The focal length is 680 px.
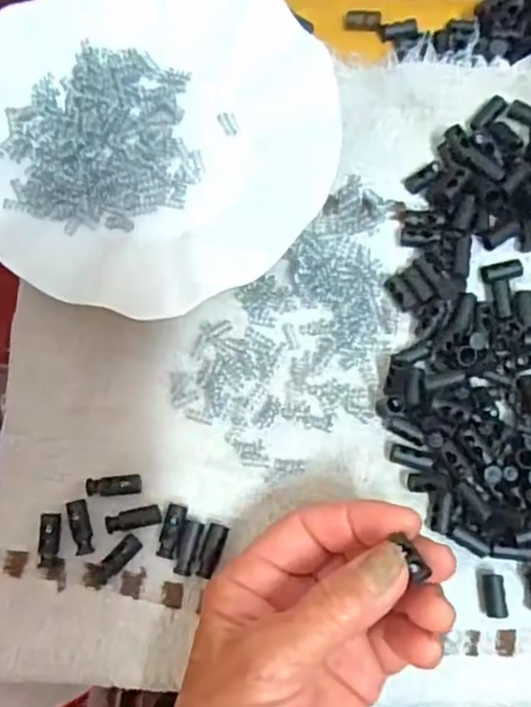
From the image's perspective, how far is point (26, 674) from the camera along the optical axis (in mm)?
289

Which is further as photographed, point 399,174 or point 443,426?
point 399,174

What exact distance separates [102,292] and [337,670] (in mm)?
192

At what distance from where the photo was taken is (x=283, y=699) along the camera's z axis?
0.227 m

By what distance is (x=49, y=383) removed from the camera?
1.048 feet

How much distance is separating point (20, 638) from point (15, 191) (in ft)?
0.684

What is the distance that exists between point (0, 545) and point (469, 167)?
11.19 inches

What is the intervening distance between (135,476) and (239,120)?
7.30 inches

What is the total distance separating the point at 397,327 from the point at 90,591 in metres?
0.188

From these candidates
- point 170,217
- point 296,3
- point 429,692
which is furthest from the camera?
point 296,3

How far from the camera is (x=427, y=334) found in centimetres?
32.5

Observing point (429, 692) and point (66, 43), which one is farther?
point (66, 43)

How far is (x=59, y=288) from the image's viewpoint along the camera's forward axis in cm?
31.4

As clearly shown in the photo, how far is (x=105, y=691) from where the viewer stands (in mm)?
425

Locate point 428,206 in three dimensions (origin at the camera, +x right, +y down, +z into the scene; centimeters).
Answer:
(8.2, -7.4, 34.9)

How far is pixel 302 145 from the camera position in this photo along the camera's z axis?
1.104 ft

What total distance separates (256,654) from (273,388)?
128 millimetres

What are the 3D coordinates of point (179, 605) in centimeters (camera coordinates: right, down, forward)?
(-3.8, 11.3, 29.7)

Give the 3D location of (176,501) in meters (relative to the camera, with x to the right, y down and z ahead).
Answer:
(-0.041, 0.068, 0.306)

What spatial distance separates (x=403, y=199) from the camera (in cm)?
35.1

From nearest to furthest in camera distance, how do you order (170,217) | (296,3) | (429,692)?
(429,692), (170,217), (296,3)

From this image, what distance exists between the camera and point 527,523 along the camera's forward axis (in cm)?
29.5

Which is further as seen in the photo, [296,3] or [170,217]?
[296,3]
